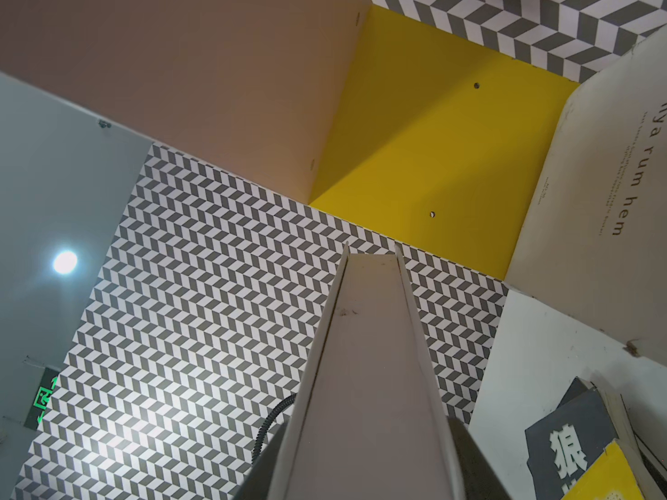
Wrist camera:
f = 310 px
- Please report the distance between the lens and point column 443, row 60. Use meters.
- Somewhere near 0.29 meters.
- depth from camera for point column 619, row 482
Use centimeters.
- That's 22 centimeters.
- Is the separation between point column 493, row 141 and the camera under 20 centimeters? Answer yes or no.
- no
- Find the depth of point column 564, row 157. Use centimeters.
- Roughly 26 centimeters from the viewpoint.
